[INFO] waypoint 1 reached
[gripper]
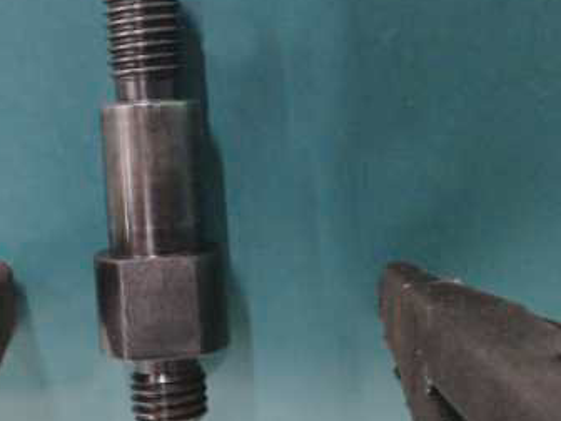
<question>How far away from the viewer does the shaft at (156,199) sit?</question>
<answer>Approximately 15 centimetres.</answer>
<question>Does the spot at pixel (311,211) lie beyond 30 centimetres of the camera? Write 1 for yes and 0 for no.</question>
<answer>0</answer>
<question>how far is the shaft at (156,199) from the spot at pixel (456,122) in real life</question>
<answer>Approximately 5 centimetres.</answer>
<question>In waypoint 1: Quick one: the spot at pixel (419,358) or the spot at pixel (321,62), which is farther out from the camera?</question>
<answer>The spot at pixel (321,62).</answer>
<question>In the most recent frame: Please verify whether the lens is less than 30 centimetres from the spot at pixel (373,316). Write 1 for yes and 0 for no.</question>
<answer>1</answer>
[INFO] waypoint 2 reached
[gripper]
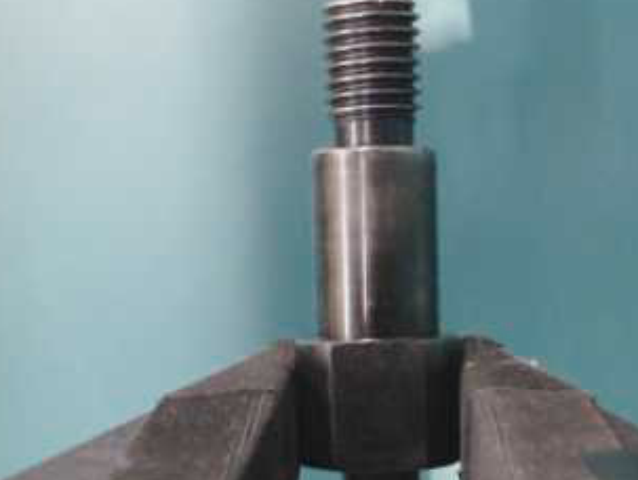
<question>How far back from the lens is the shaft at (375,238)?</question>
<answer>Approximately 16 centimetres.</answer>
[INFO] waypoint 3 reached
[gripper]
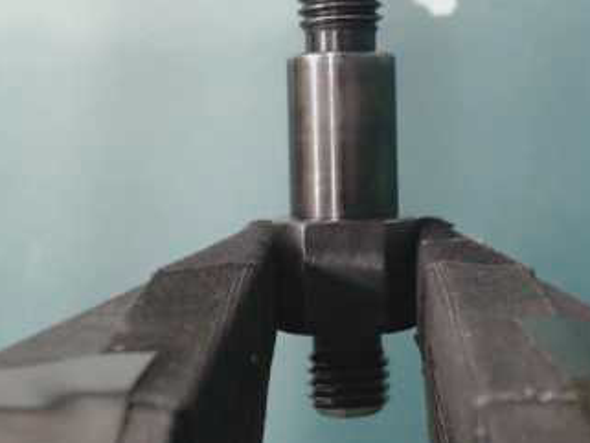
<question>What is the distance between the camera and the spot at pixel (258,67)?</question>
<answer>Approximately 29 centimetres.</answer>
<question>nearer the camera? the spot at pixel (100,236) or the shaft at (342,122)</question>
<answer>The shaft at (342,122).</answer>
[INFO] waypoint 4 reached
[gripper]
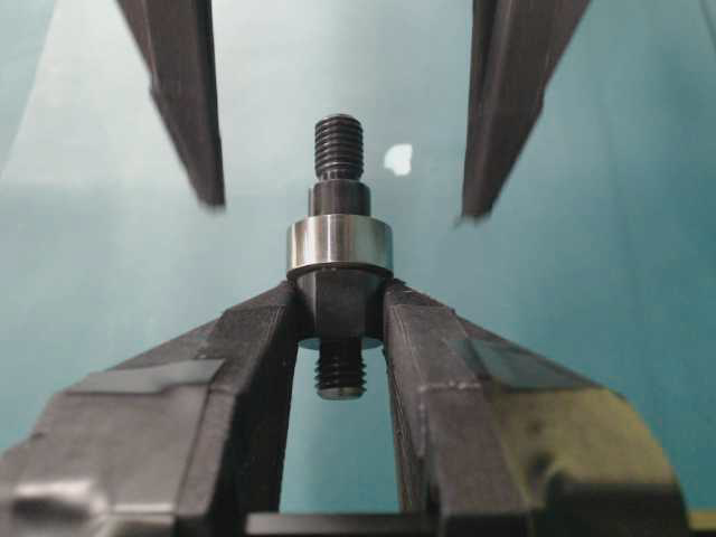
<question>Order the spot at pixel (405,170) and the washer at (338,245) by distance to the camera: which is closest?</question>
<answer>The washer at (338,245).</answer>
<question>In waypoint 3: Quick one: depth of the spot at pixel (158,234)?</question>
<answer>Approximately 28 centimetres.</answer>
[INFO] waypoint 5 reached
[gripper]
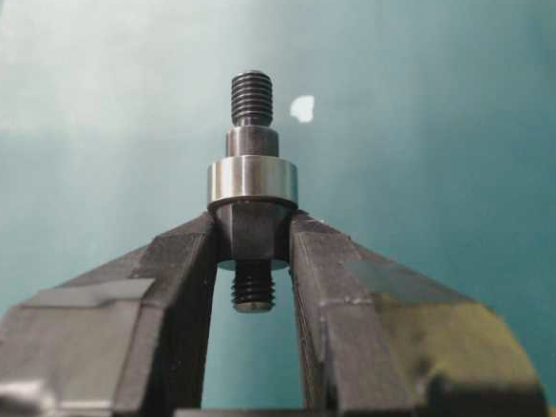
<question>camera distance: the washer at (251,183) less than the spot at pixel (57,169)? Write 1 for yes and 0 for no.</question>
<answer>1</answer>
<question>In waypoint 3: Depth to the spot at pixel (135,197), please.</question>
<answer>Approximately 29 centimetres.</answer>
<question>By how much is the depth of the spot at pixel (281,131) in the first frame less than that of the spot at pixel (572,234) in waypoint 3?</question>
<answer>10 centimetres.</answer>
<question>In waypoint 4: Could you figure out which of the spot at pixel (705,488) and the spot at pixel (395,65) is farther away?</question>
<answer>The spot at pixel (395,65).</answer>
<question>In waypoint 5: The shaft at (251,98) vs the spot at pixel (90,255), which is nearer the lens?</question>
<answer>The shaft at (251,98).</answer>
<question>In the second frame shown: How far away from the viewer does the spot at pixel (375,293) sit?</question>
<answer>Approximately 16 centimetres.</answer>
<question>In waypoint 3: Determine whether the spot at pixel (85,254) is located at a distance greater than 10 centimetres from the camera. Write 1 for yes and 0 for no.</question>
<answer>1</answer>
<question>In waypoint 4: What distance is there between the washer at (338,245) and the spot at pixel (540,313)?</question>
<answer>Approximately 13 centimetres.</answer>
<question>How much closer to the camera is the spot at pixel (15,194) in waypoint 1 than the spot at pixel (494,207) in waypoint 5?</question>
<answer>10 centimetres.</answer>
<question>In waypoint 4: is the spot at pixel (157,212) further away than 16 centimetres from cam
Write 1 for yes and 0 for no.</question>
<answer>1</answer>
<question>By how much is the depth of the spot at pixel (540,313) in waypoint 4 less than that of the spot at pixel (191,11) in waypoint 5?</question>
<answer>5 centimetres.</answer>
